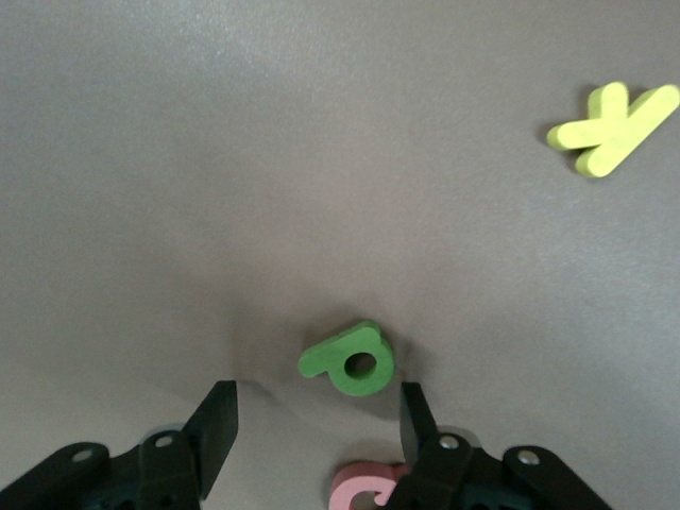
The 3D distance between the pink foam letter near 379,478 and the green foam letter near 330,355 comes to 0.055 metres.
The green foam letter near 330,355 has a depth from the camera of 0.146 metres.
